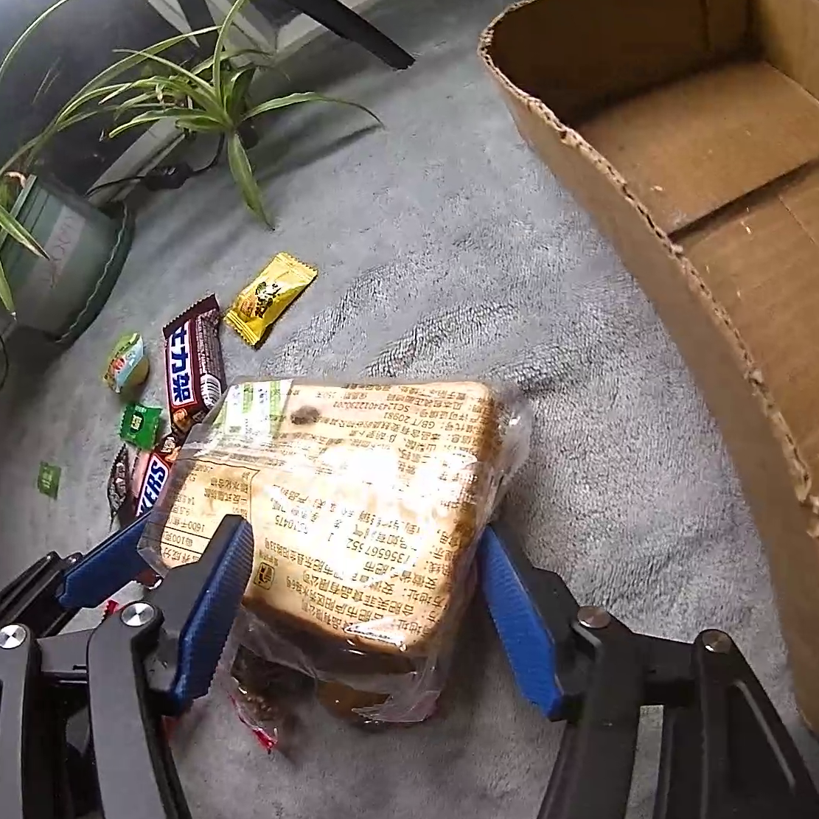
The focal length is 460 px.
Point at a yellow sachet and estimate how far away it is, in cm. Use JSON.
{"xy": [265, 298], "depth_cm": 21.3}
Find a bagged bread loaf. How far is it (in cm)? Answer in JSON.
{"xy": [367, 489], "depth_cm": 12.3}
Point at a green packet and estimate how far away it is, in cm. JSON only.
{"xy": [142, 422], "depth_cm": 24.5}
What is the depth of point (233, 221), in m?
0.265
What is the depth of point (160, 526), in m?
0.152
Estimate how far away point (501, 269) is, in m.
0.162
